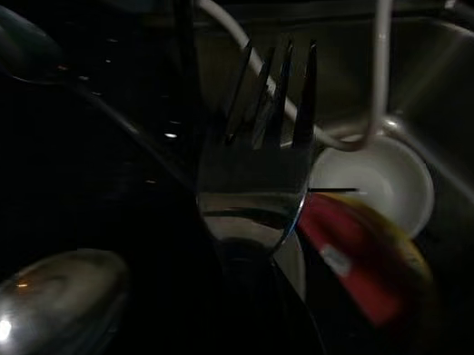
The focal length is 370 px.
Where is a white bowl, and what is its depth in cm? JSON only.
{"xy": [391, 178], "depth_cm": 47.3}
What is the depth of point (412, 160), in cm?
46.8
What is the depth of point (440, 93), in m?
0.526
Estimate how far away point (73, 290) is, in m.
0.127
